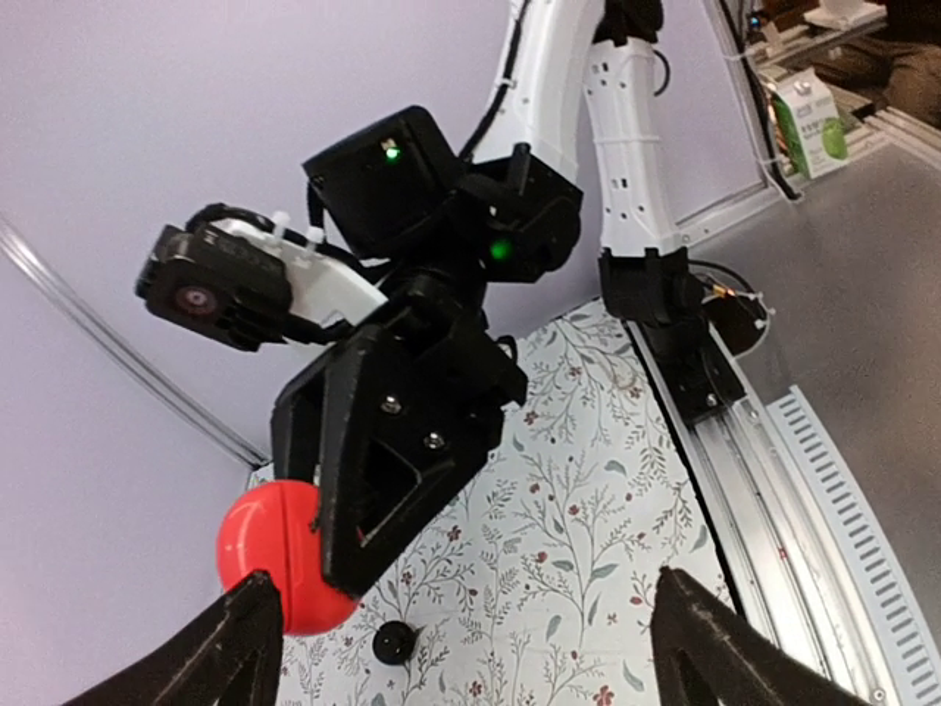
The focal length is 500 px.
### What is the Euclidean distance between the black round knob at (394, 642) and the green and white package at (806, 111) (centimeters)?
79.8 cm

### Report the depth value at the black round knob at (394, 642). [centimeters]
45.0 cm

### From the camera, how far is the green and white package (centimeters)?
50.0 cm

